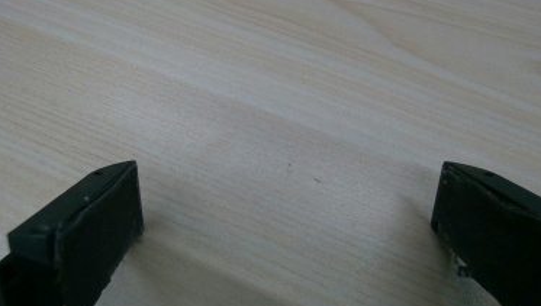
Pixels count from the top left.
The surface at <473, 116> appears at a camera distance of 0.13 m.
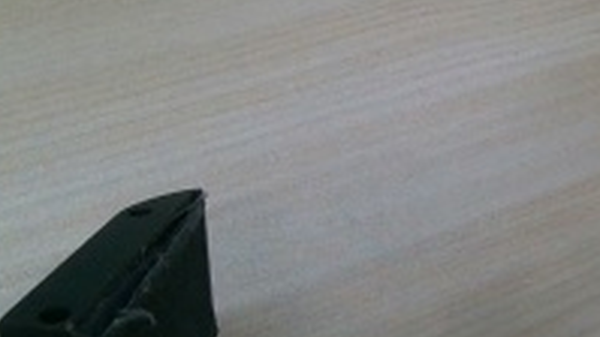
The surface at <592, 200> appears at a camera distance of 0.13 m.
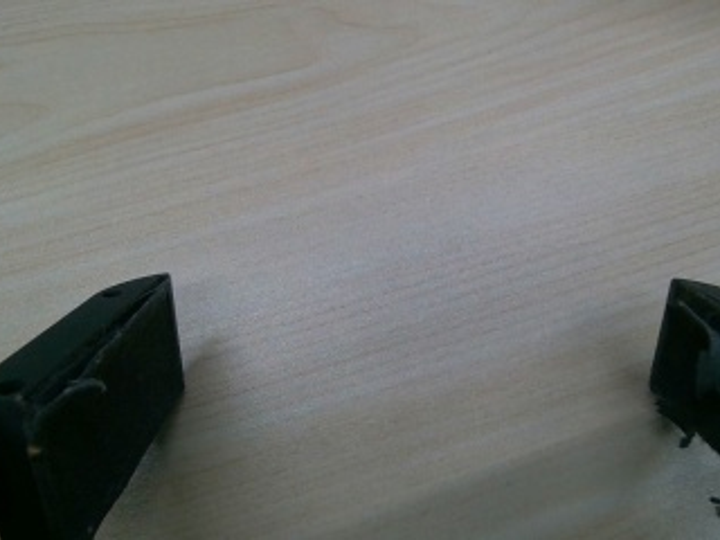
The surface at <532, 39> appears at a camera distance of 0.14 m.
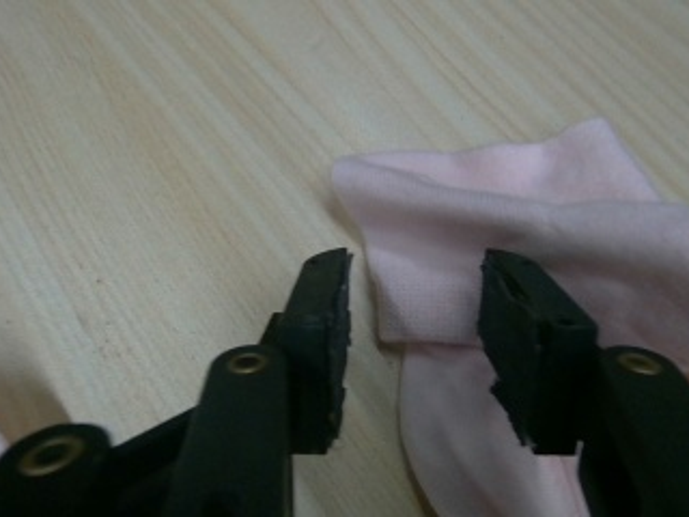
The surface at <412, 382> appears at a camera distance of 0.11 m.
